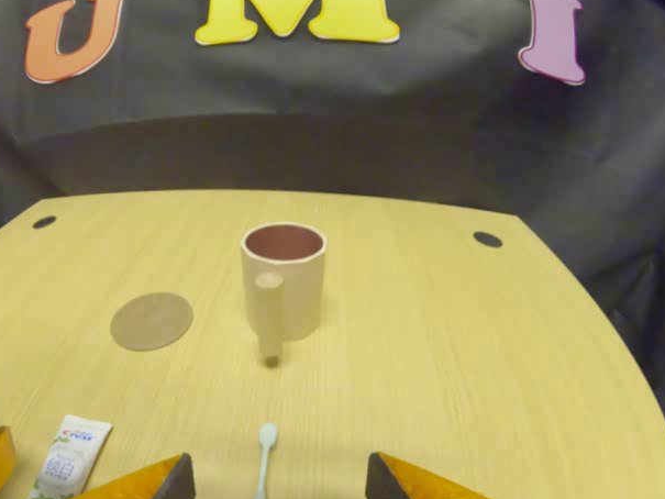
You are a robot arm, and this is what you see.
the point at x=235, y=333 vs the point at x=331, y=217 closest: The point at x=235, y=333.
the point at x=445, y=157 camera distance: 0.647 m.
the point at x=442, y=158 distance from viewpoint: 0.649 m.
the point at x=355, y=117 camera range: 0.612 m.
